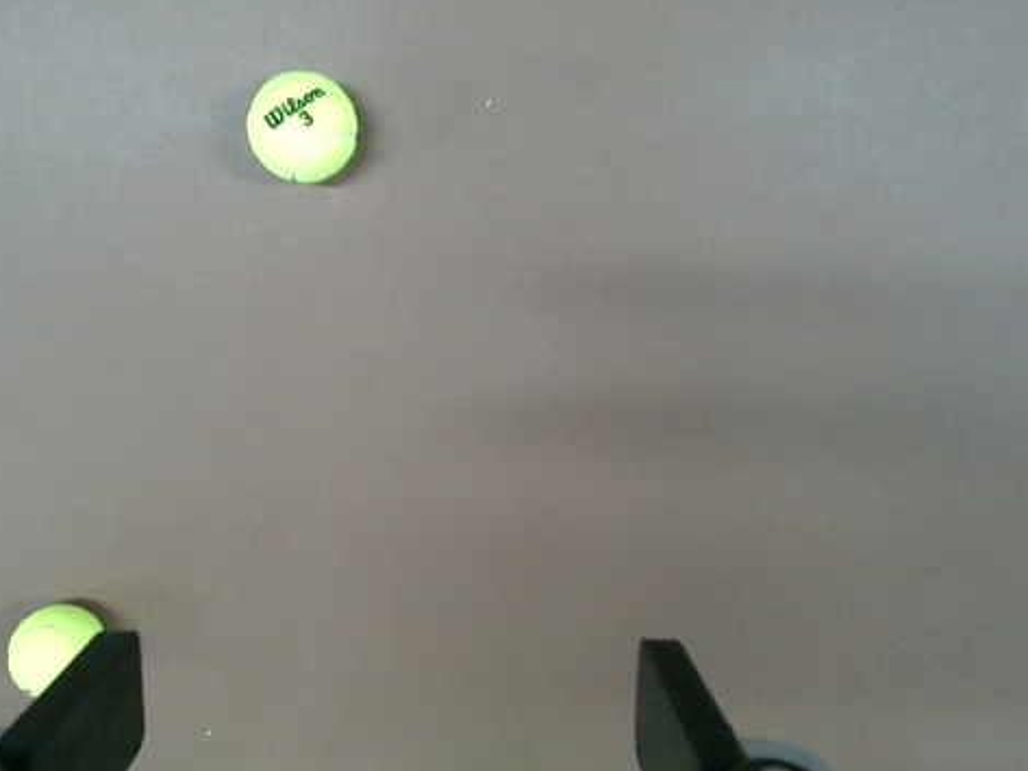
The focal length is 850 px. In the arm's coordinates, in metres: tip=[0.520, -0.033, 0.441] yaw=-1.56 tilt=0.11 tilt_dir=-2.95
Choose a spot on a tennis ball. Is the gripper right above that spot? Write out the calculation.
Tennis ball: pixel (303, 124)
Spot straight below the gripper: (417, 335)
Offset right in the picture ~ -0.064 m
Offset up in the picture ~ 0.141 m
Picture right, in the arm's axes = (cos(yaw), sin(yaw)) = (cos(-1.56), sin(-1.56)) = (0.011, -1.000)
Picture up, in the arm's axes = (-sin(yaw), cos(yaw)) = (1.000, 0.011)
Move = offset right * picture right + offset up * picture up = -0.064 * (0.011, -1.000) + 0.141 * (1.000, 0.011) = (0.140, 0.066) m
Target = tip + move = (0.520, -0.033) + (0.140, 0.066) = (0.660, 0.033) m
Length of the move = sqrt(0.140**2 + 0.066**2) = 0.155 m
Lined up (within 0.02 m)? 0.155 >= 0.02, so no
